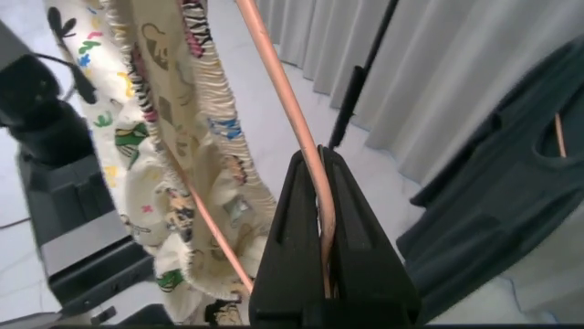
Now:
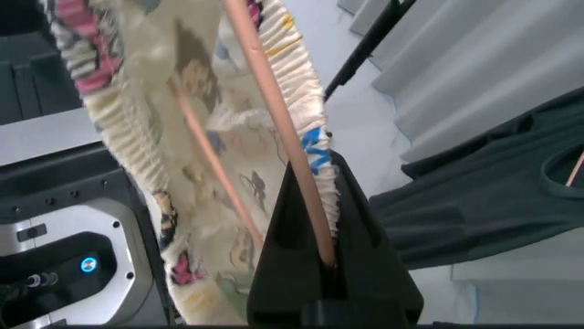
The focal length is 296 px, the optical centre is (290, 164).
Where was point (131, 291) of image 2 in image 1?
out of view
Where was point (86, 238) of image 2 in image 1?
[148, 314]
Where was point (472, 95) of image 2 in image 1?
[456, 125]
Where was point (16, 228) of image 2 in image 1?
[90, 315]
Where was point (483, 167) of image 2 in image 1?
[483, 169]
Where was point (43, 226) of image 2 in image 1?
[112, 308]
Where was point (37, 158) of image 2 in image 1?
[102, 250]
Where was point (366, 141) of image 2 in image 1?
[377, 195]
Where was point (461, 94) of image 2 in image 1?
[446, 128]
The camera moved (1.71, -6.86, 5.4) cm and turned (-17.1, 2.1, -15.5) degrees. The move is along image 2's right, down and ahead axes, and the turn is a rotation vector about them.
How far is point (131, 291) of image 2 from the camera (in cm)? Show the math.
In image 1: out of view, so can't triangulate
Estimated depth ≈ 32.4 cm
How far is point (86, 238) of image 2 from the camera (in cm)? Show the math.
In image 1: (148, 314)
Lens distortion: small
Corrected for the turn = (148, 314) rotated by (17.1, -2.1, 15.5) degrees = (125, 177)
Parallax in y = 177 − 238 = -61 px
Pixels from centre = 177 − 164 = 13 px
Depth = (focal length × move down − pixels from centre × move ahead) / parallax = (296 × (-6.86) − 13 × 5.4) / (-61) = (-2030.56 − 70.2) / (-61) = -2100.76 / (-61) = 34.4 cm
